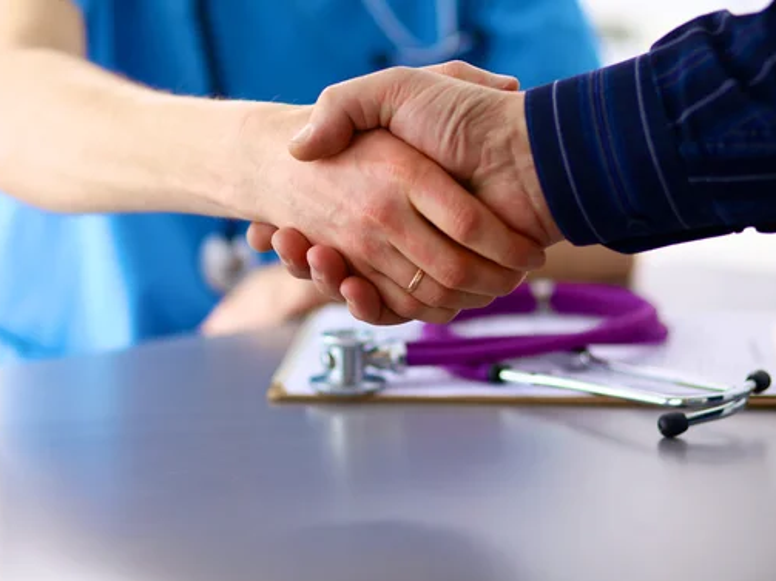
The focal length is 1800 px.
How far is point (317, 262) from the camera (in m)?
1.25
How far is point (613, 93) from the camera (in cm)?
110.0
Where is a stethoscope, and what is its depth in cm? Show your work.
Pixel: (495, 352)
Opposite edges: (323, 342), (767, 373)
Size in pixels = √((767 - 323)² + (373 - 342)²) = 445 px
True size ≈ 29.8 cm
Distance = focal length · true size / size in pixels = 1800 · 29.8 / 445 = 120.5 cm
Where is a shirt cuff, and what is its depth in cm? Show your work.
Pixel: (614, 162)
Opposite edges: (559, 80), (668, 244)
Size in pixels = √((668 - 559)² + (244 - 80)²) = 197 px
True size ≈ 12.2 cm
Distance = focal length · true size / size in pixels = 1800 · 12.2 / 197 = 111.5 cm
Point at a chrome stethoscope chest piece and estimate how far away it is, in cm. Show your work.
Pixel: (346, 364)
Opposite edges: (343, 330), (349, 395)
Size in pixels = √((349 - 343)² + (395 - 330)²) = 65 px
True size ≈ 4.2 cm
Distance = focal length · true size / size in pixels = 1800 · 4.2 / 65 = 116.3 cm
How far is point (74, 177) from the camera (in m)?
1.41
